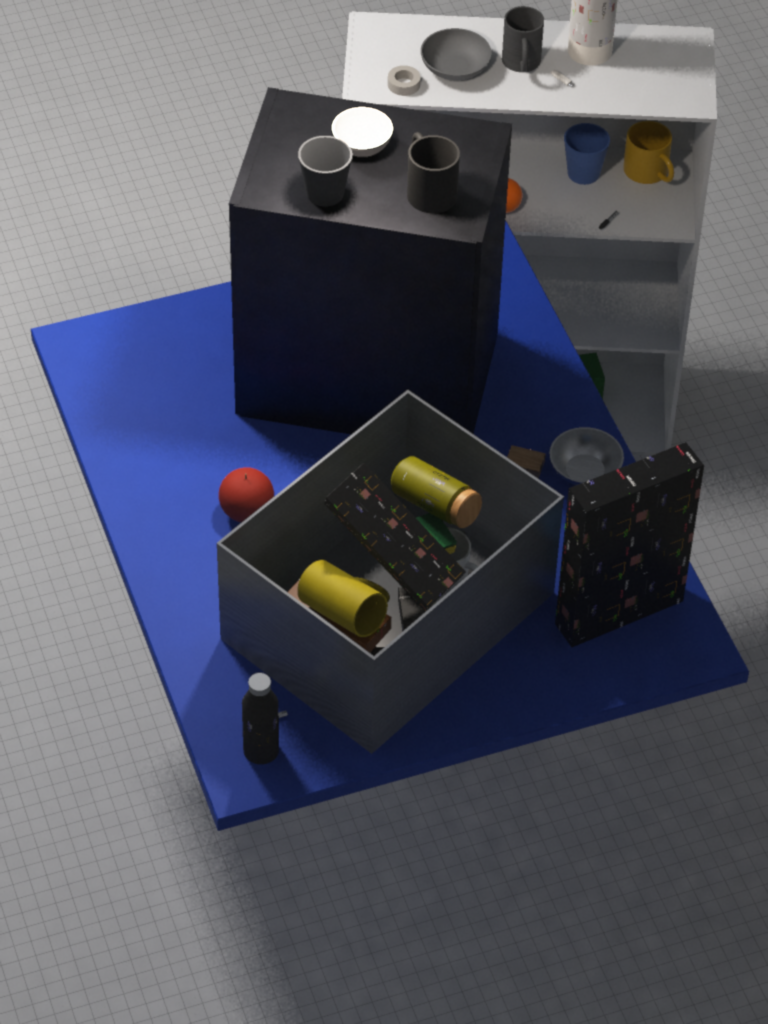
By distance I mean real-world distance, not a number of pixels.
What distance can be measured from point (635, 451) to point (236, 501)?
137.2cm

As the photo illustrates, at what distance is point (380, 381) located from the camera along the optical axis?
4.429 meters

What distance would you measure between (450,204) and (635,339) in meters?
1.196

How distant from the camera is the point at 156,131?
6099mm

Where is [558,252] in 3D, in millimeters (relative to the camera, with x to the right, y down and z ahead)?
(326, -484, 5466)

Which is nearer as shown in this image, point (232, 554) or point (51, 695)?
point (232, 554)

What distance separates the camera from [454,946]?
4842 mm

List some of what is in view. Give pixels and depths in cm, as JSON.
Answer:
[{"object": "mug", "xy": [344, 598], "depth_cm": 408.6}, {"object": "bottle", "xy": [260, 721], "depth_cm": 405.2}]

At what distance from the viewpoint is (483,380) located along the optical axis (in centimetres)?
455.9

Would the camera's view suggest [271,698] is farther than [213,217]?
No

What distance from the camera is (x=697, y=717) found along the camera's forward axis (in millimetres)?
5152

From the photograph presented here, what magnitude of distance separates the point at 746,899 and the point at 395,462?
1.071m

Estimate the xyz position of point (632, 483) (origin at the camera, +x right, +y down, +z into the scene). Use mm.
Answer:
(346, -40, 4073)

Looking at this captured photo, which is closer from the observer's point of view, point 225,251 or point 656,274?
point 656,274

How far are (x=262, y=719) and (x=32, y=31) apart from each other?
267.1cm

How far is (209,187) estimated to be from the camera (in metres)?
5.994

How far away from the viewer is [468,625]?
416.1 centimetres

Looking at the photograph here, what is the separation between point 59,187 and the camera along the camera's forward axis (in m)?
5.986
